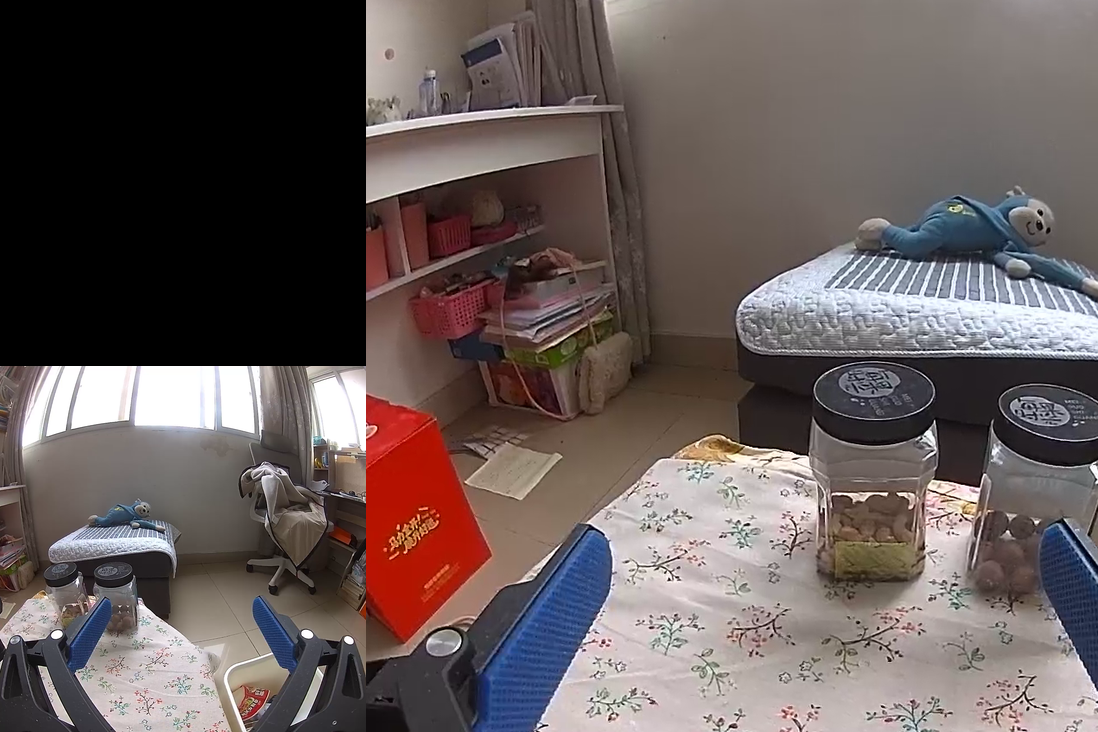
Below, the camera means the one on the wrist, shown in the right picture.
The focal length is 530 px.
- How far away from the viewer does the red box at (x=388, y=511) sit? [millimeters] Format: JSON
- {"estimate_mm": 660}
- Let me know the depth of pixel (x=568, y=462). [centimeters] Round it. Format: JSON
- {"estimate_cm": 113}
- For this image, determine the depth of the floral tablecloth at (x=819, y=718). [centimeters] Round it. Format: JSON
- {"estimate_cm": 30}
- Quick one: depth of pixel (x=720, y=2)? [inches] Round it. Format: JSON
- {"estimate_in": 43}
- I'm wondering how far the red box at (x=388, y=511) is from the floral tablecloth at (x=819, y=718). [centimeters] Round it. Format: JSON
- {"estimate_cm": 68}
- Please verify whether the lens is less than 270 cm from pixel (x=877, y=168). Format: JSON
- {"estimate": true}
